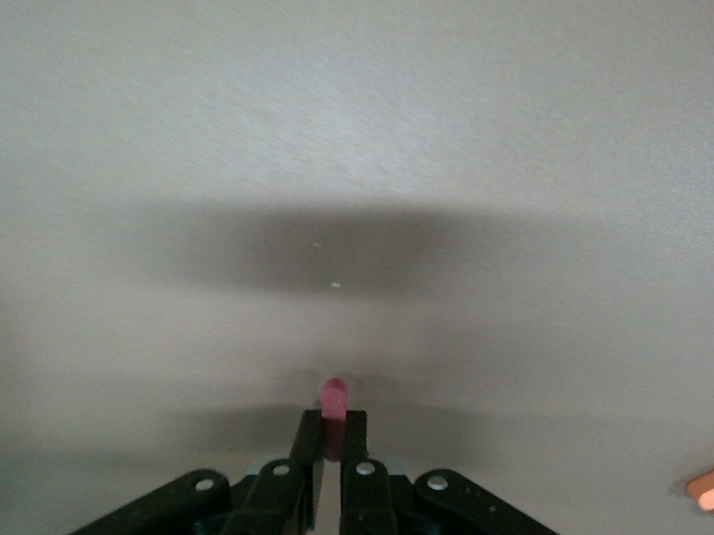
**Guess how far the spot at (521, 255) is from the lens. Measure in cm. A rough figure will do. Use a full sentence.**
In camera coordinates, the spot at (521, 255) has a depth of 16 cm.

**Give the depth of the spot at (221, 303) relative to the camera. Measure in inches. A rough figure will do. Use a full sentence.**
From where the picture was taken, the spot at (221, 303) is about 6 in away.

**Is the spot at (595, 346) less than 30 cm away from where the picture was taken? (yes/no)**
yes

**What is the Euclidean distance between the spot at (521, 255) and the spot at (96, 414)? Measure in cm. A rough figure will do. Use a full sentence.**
The spot at (521, 255) and the spot at (96, 414) are 17 cm apart.

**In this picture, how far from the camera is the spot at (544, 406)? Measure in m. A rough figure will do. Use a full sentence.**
The spot at (544, 406) has a depth from the camera of 0.17 m.

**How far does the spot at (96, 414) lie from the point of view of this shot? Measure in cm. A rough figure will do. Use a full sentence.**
The spot at (96, 414) lies at roughly 16 cm from the camera.

